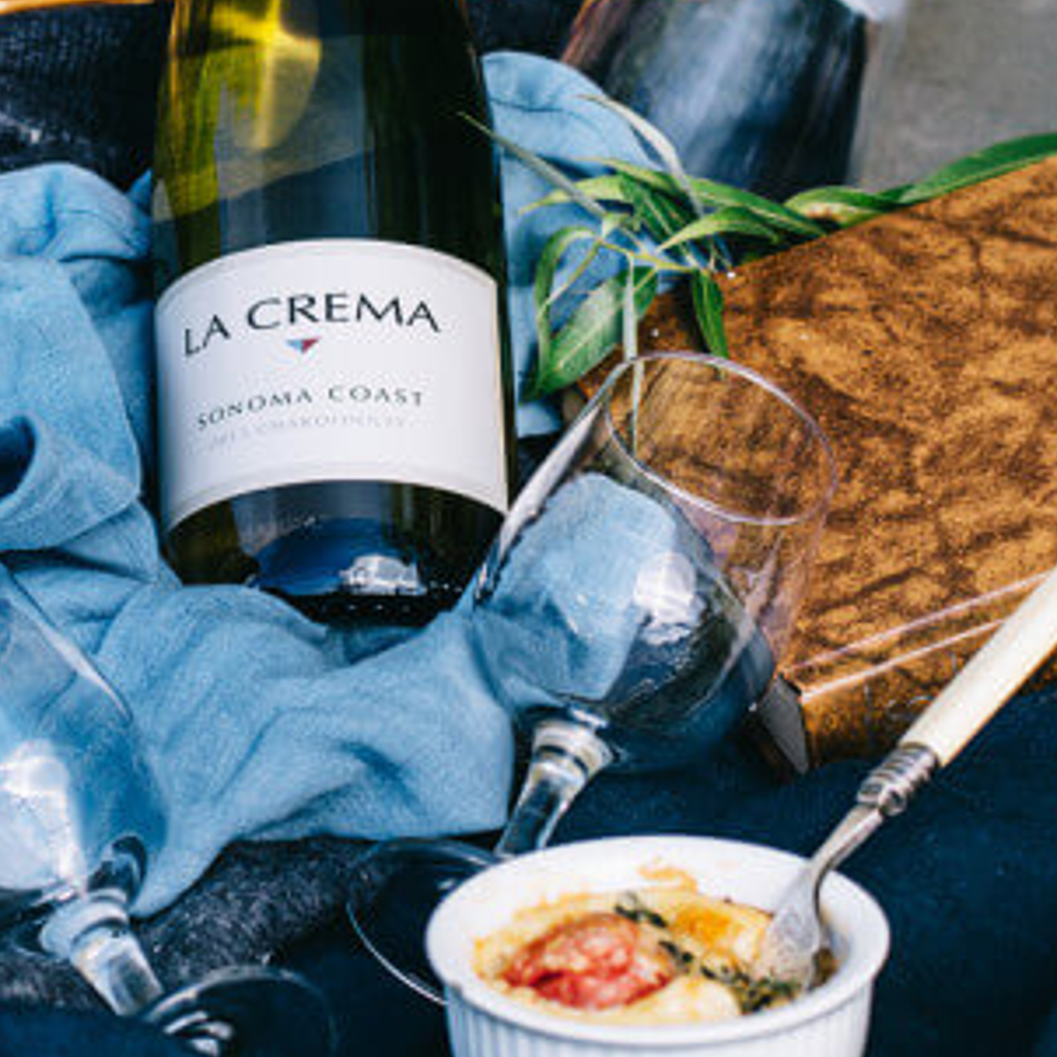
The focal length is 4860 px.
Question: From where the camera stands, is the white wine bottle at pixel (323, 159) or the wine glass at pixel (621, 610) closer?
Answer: The white wine bottle at pixel (323, 159) and the wine glass at pixel (621, 610) differ in depth, and the closer of them is the wine glass.

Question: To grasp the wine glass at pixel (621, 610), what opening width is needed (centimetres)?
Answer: In reality, the wine glass at pixel (621, 610) is 6.5cm wide.

